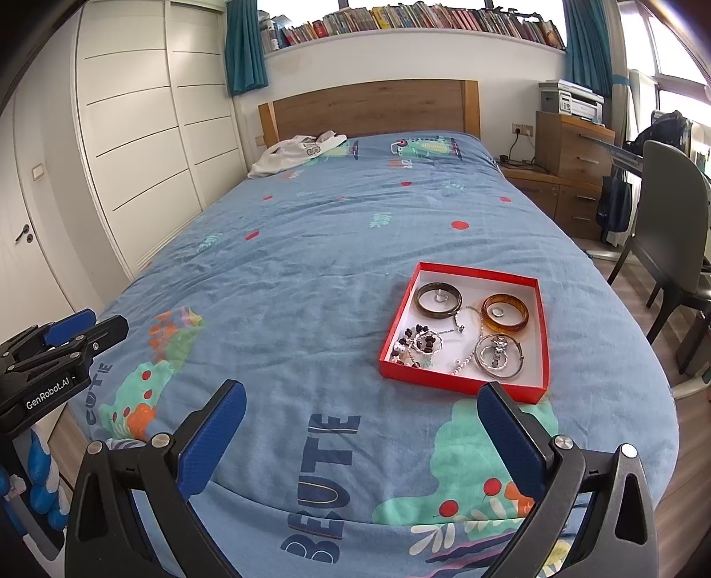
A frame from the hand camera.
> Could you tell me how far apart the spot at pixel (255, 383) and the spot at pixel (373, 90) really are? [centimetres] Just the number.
189.2
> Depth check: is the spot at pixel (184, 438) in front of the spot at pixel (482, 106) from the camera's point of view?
Yes
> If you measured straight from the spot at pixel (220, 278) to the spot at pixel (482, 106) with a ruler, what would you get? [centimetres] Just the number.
193.2
